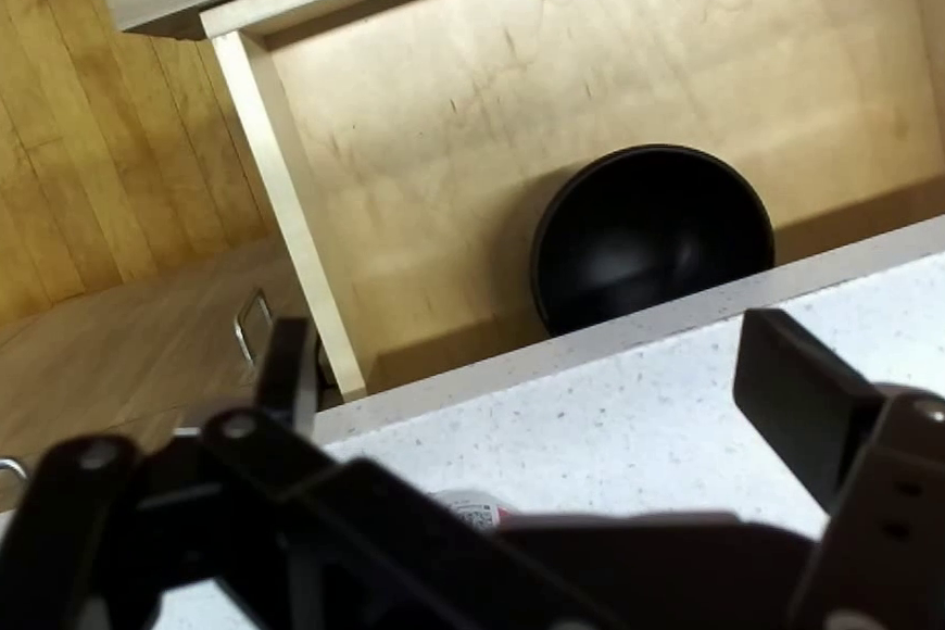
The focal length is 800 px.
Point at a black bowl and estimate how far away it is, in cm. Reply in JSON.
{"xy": [653, 237], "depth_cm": 41.8}
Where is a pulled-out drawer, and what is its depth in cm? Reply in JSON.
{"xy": [425, 134], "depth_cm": 44.1}
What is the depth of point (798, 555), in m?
0.09
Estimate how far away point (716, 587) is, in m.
0.09
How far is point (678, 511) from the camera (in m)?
0.33
